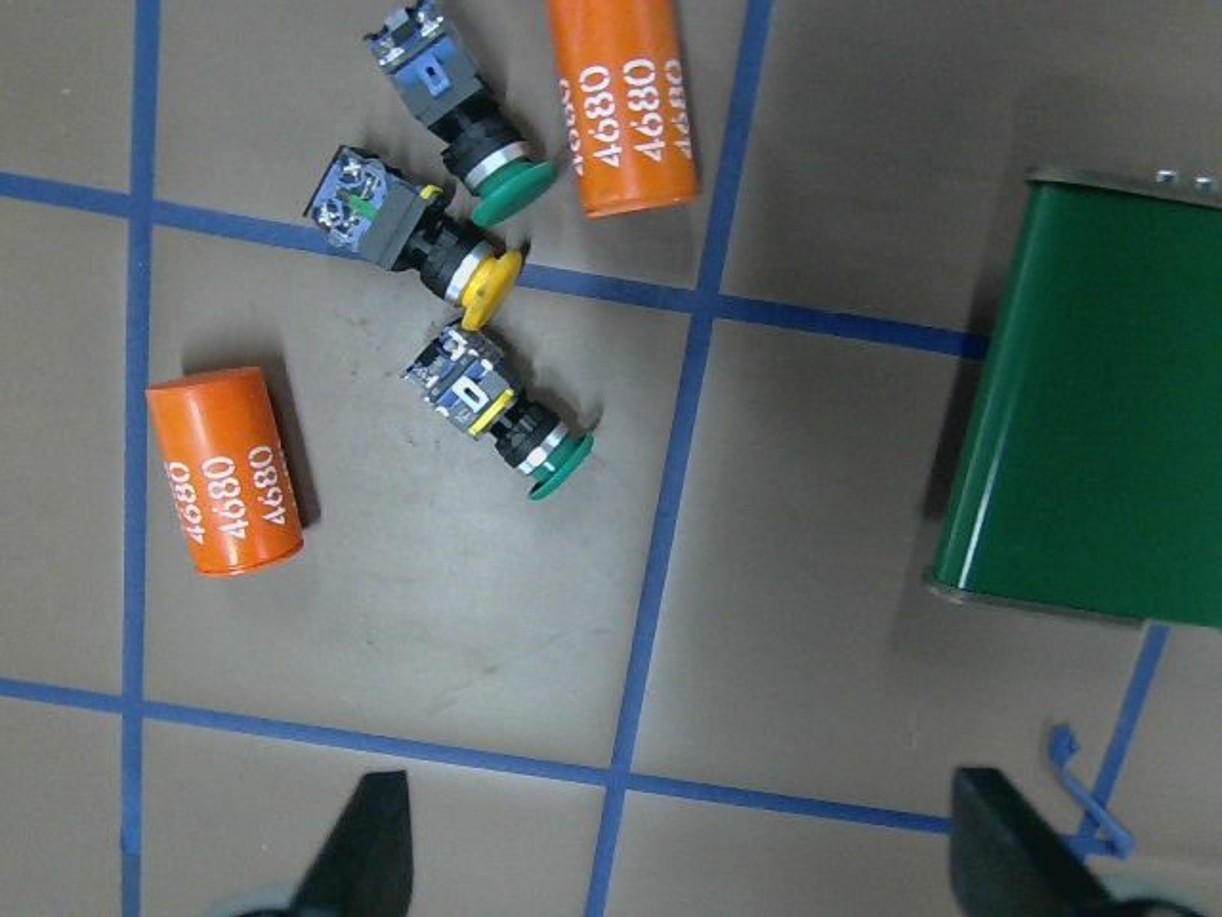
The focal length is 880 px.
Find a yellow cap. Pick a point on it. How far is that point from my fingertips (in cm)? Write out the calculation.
Where the fingertips would meet: at (684, 779), depth: about 16.0 cm
Yellow cap: at (489, 285), depth: about 34.1 cm
Forward = object depth - fingertip depth = 34.1 - 16.0 = 18.1 cm
Right of the fingertips: about -6.2 cm
Down from the fingertips: about -12.5 cm
Distance = sqrt(forward^2 + right^2 + down^2) = sqrt(18.1^2 + (-6.2)^2 + (-12.5)^2) = 22.9 cm
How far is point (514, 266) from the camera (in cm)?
34.9
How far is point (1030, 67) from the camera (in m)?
0.35
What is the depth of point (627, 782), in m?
0.44
